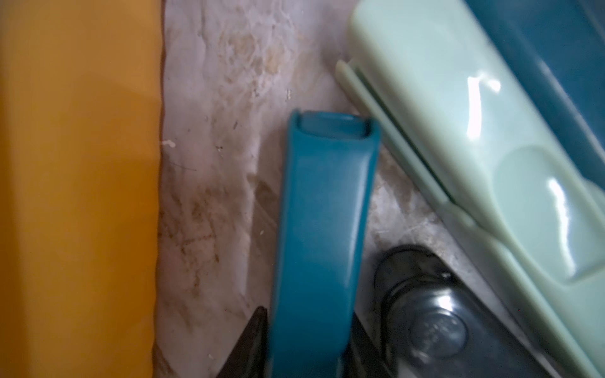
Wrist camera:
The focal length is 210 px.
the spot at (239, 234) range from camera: 9.9 centimetres
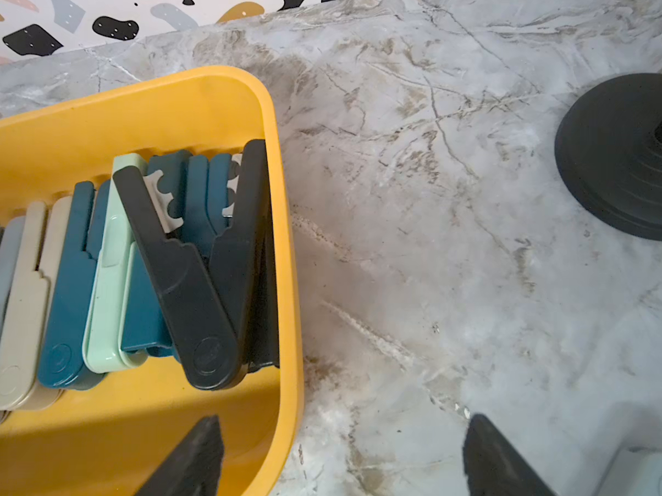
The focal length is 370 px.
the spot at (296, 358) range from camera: 17.1 centimetres
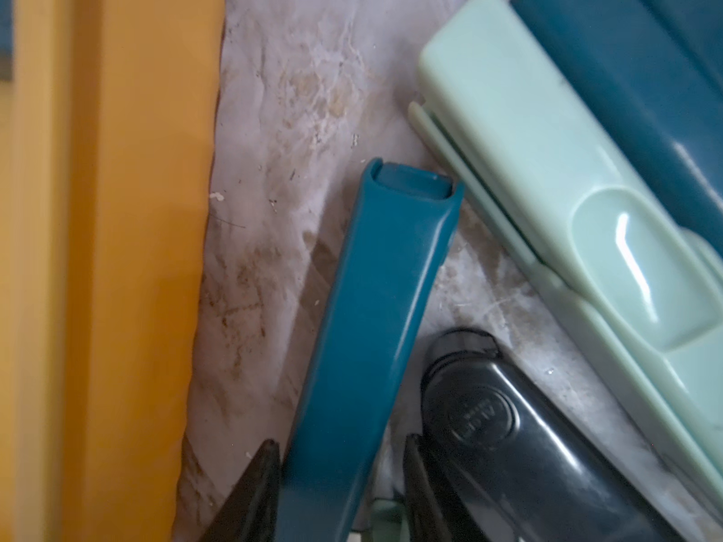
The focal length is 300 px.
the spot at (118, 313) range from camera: 7.2 centimetres
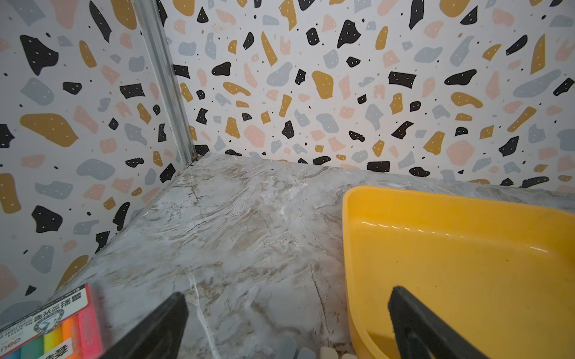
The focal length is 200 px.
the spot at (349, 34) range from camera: 38.5 centimetres
